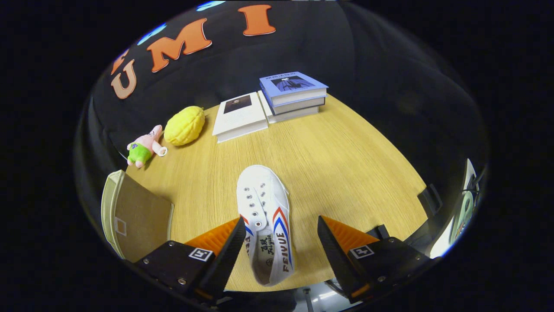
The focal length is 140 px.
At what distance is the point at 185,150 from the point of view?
15.90 inches

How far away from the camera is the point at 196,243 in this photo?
8.0 centimetres

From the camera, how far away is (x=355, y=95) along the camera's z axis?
2.313 ft

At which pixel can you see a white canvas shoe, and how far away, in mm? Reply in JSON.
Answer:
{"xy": [266, 221], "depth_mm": 185}

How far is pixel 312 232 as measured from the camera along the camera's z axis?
0.639 feet

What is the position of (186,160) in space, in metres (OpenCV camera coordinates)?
(-0.287, -0.005, 0.366)

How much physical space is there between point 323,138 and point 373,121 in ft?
2.107

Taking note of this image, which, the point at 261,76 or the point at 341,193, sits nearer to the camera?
the point at 341,193

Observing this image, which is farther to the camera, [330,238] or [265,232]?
[265,232]

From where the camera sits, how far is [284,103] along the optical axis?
342 mm

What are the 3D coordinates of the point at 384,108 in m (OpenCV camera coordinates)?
(0.580, -0.341, 0.588)

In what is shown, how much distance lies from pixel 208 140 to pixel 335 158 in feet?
1.246

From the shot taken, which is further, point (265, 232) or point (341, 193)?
point (341, 193)

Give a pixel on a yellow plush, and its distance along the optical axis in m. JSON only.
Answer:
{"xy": [185, 126], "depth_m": 0.359}

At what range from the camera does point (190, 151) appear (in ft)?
1.291

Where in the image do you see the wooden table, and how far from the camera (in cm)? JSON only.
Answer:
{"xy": [342, 169], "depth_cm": 27.0}

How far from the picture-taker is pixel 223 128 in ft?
1.230

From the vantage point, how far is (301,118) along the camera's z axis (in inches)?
16.40

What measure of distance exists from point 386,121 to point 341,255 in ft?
2.857

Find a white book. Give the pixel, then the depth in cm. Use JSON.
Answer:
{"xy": [239, 116], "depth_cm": 40.5}

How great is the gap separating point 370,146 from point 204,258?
0.378 meters

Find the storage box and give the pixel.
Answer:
[131, 218]
